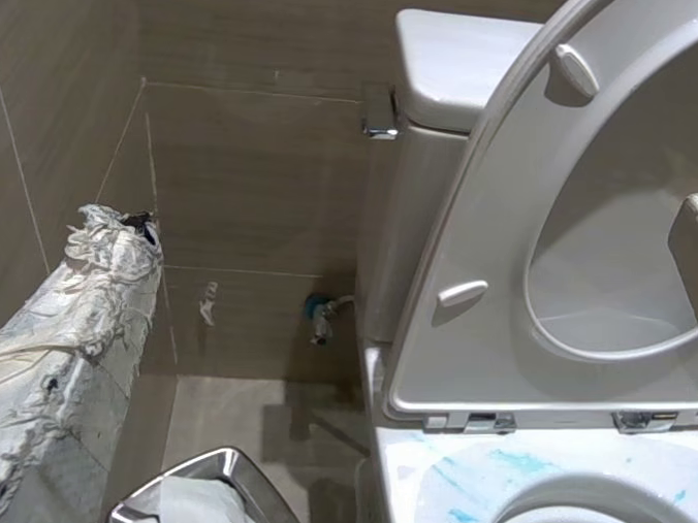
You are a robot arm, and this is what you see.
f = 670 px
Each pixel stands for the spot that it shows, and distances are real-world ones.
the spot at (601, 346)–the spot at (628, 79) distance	278 millimetres
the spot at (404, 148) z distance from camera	565 millimetres
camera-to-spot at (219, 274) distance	1060 millimetres
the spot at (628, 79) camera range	473 millimetres
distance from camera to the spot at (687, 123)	521 millimetres
